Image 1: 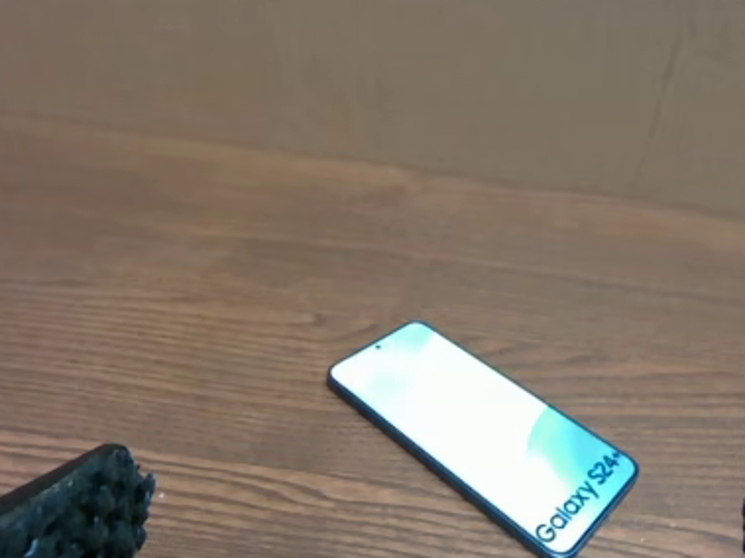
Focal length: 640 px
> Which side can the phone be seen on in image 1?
right
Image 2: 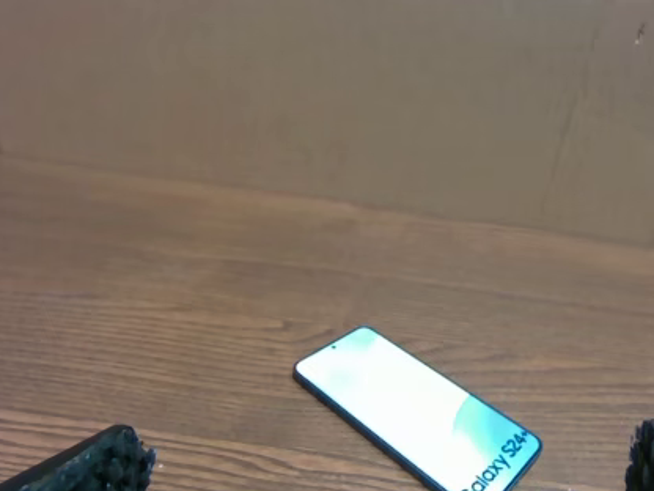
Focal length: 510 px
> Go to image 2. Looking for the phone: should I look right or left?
right
